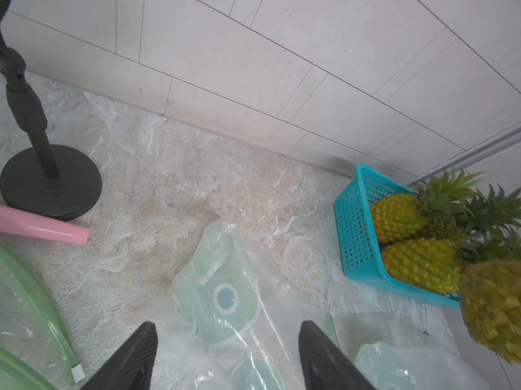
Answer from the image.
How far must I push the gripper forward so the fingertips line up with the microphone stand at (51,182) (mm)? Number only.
211
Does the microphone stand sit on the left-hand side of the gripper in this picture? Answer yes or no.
yes
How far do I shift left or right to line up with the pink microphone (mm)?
243 to the left
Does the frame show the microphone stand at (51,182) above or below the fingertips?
above
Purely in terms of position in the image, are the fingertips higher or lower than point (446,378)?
higher
